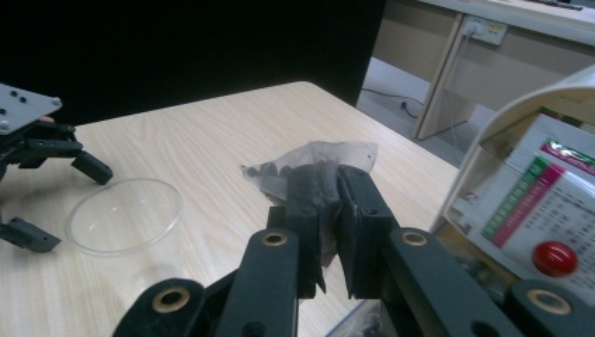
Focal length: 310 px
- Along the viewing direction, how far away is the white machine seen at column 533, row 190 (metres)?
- 0.153 m
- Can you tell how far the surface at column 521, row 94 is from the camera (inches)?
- 50.9 in
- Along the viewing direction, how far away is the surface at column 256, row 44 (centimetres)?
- 98.6 cm
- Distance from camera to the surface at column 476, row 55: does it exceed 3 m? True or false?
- false
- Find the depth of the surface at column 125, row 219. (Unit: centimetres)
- 29.8 cm
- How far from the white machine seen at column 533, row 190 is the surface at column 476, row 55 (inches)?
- 58.8 in
